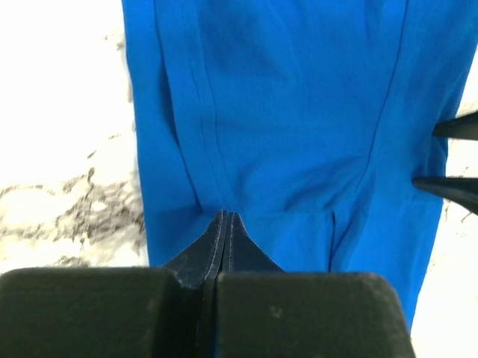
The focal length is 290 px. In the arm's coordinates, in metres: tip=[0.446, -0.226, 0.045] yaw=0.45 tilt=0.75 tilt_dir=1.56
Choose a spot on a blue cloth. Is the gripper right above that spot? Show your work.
Blue cloth: at (287, 113)
Going straight down, the gripper lands at: (220, 212)
Error right in the image ≈ 0.036 m
Error up in the image ≈ 0.052 m
Image right, in the arm's axes = (cos(yaw), sin(yaw)) = (cos(0.45), sin(0.45)) = (0.900, 0.435)
Image up, in the arm's axes = (-sin(yaw), cos(yaw)) = (-0.435, 0.900)
Move = error right × image right + error up × image up = 0.036 × (0.900, 0.435) + 0.052 × (-0.435, 0.900) = (0.010, 0.062) m
Target = tip + move = (0.446, -0.226) + (0.010, 0.062) = (0.456, -0.164) m
Length of the move = √(0.010² + 0.062²) = 0.063 m
Lined up (within 0.02 m)? 0.063 ≥ 0.02, so no
